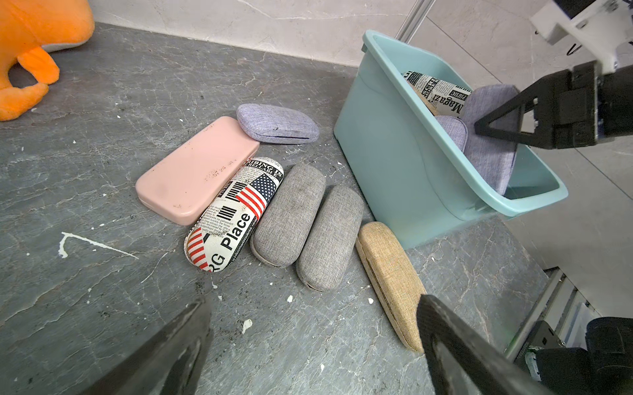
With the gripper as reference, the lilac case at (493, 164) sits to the right.
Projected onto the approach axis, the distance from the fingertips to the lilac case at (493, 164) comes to 18 centimeters.
